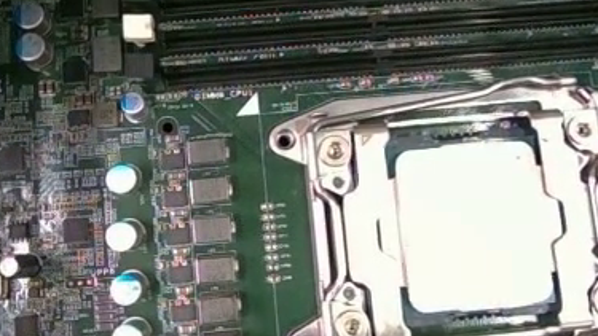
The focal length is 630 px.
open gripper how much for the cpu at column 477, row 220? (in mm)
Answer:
45
